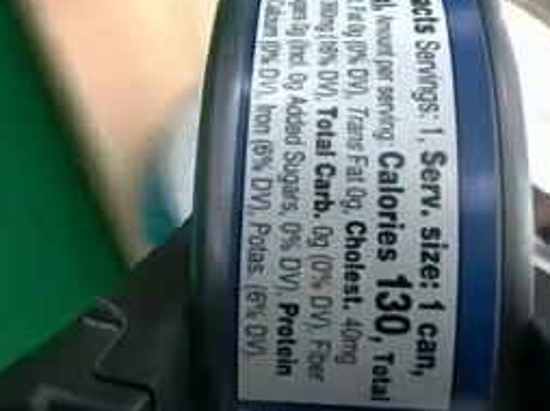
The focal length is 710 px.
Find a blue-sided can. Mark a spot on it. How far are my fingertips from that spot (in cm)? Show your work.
Where the fingertips would meet: pixel (335, 250), depth ≈ 10.9 cm
Blue-sided can: pixel (362, 247), depth ≈ 7.3 cm
Forward = object depth - fingertip depth = 7.3 - 10.9 = -3.6 cm
Right of the fingertips ≈ -0.1 cm
Down from the fingertips ≈ -0.6 cm
Straight-line distance = sqrt(forward^2 + right^2 + down^2) = sqrt((-3.6)^2 + (-0.1)^2 + (-0.6)^2) = 3.7 cm
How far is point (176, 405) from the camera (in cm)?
6.5
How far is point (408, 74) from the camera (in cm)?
8.2
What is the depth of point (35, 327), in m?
0.260
